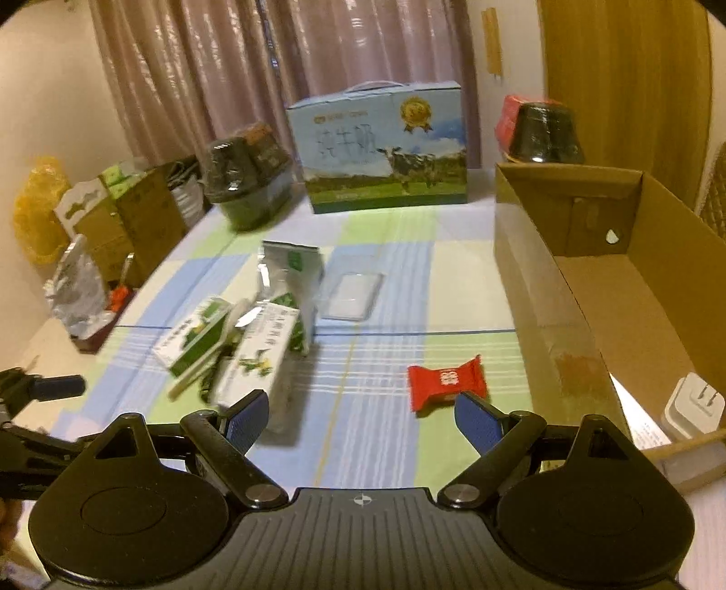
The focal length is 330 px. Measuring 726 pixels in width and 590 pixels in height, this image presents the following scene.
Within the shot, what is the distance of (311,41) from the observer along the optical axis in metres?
1.070

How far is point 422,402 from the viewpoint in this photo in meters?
0.270

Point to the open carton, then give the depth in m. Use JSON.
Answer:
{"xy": [635, 291], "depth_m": 0.321}

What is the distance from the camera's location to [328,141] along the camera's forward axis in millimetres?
489

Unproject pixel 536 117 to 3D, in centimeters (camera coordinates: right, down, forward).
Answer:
(25.1, -28.3, 38.0)

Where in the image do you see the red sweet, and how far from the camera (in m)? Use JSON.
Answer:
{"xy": [447, 381], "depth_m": 0.274}

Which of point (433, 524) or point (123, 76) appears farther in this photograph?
point (123, 76)

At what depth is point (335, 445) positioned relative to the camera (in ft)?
0.885

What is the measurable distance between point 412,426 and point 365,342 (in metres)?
0.109

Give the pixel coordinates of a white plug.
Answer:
(692, 404)

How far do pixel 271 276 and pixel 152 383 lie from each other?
20.3 cm

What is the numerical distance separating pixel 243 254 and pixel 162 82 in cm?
150.3

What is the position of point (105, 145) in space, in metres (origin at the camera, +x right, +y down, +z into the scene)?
(-1.472, -0.970, 1.351)

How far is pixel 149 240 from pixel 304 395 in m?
1.164

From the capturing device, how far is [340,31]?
3.460 ft

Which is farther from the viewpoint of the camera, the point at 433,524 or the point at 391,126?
the point at 391,126

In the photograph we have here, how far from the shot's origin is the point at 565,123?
14.52 inches

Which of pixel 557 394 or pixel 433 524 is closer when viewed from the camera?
pixel 433 524

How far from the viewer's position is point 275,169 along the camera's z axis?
0.570 m

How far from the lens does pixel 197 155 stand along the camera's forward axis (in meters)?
1.419
